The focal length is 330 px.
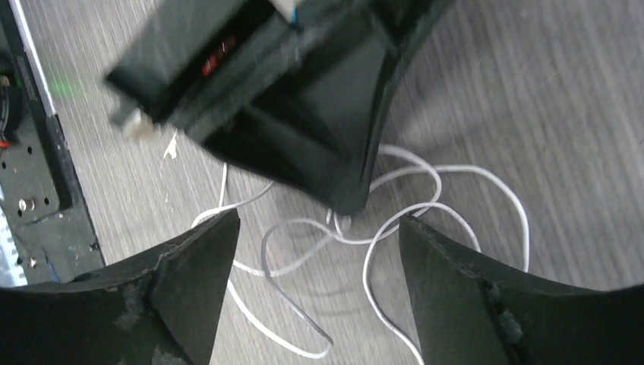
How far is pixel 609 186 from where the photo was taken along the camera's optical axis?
0.121 meters

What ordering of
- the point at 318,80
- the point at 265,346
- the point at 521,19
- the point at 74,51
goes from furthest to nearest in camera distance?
the point at 74,51, the point at 265,346, the point at 521,19, the point at 318,80

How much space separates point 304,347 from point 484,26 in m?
0.181

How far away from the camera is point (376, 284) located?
0.162 m

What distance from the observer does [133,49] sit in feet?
0.225

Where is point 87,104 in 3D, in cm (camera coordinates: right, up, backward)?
(-16.5, 5.5, -22.7)

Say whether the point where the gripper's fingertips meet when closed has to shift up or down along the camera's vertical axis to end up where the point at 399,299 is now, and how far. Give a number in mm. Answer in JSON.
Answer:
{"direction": "down", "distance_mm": 39}

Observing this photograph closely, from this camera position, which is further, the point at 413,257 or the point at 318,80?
the point at 413,257

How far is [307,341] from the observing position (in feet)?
0.601

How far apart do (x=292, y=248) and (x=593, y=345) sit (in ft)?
0.468

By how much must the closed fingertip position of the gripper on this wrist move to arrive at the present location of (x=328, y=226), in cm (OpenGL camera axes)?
(0.5, -0.5, -1.9)

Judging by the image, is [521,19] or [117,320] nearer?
[117,320]

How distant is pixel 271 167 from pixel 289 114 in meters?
0.024

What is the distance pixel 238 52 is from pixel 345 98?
37 millimetres

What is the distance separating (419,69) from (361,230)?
78 mm

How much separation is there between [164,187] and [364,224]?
13.2cm

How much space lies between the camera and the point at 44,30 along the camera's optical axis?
23.4 centimetres

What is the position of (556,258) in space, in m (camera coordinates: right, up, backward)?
(0.094, -0.030, -0.131)

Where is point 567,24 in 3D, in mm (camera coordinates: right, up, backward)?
(89, 58, -119)

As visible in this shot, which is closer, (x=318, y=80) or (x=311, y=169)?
(x=318, y=80)

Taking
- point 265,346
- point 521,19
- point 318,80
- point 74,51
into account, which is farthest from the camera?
point 74,51

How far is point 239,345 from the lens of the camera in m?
0.203

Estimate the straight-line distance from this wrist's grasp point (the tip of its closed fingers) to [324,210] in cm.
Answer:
1.9

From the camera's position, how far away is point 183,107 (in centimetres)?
8.5

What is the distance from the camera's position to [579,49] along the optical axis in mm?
119

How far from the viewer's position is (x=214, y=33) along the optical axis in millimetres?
65

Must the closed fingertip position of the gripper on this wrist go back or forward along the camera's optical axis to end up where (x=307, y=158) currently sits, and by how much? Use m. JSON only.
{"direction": "back", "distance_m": 0.029}
